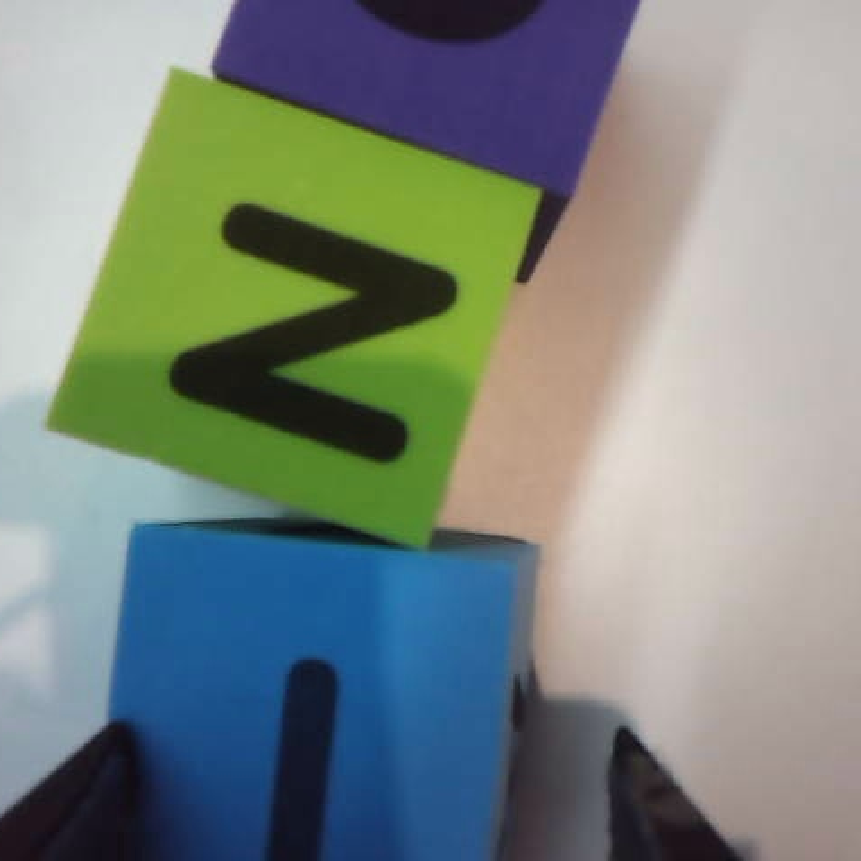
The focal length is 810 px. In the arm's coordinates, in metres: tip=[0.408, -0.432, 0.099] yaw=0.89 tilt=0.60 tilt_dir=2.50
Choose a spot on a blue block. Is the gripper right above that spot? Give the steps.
Blue block: at (318, 691)
Spot straight below the gripper: (370, 751)
Error right in the image ≈ -0.007 m
Error up in the image ≈ 0.007 m
Image right, in the arm's axes = (cos(yaw), sin(yaw)) = (cos(0.89), sin(0.89)) = (0.629, 0.777)
Image up, in the arm's axes = (-sin(yaw), cos(yaw)) = (-0.777, 0.629)
Move = error right × image right + error up × image up = -0.007 × (0.629, 0.777) + 0.007 × (-0.777, 0.629) = (-0.010, -0.001) m
Goal = tip + move = (0.408, -0.432) + (-0.010, -0.001) = (0.398, -0.433) m
Distance to move = √((-0.010)² + (-0.001)²) = 0.010 m
Lined up (within 0.02 m)? 0.010 < 0.02, so yes
